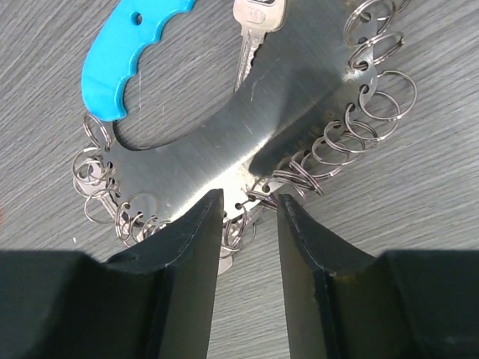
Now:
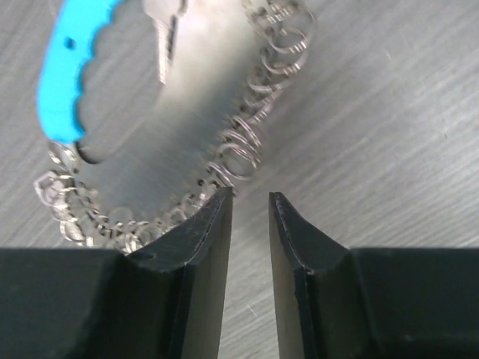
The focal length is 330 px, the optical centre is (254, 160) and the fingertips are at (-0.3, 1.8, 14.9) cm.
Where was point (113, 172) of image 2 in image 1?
[146, 162]
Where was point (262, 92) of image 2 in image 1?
[333, 148]
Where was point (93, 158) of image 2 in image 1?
[130, 143]
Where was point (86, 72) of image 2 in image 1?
[146, 55]
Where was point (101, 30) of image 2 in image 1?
[177, 17]
